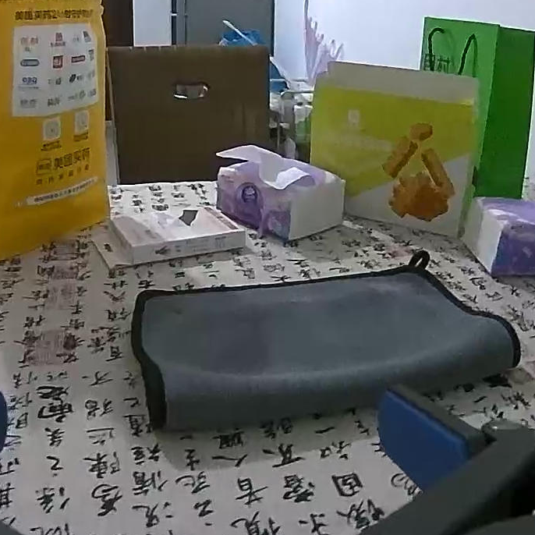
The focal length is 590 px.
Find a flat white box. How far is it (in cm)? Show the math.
Location: (175, 236)
Edges: (96, 244), (233, 222)
Size in the image = sqrt((233 - 96)^2 + (244 - 222)^2) = 139 px
True size: about 15.9 cm
Distance = focal length * true size / size in the image = 590 * 15.9 / 139 = 67.5 cm
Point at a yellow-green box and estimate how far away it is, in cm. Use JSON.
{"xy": [401, 150], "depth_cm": 68.3}
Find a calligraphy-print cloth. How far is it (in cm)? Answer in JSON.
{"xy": [58, 353], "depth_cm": 46.2}
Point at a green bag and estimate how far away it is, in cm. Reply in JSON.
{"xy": [494, 96], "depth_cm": 67.2}
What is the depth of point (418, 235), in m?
0.70
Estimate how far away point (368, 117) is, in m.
0.69
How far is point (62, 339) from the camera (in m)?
0.48
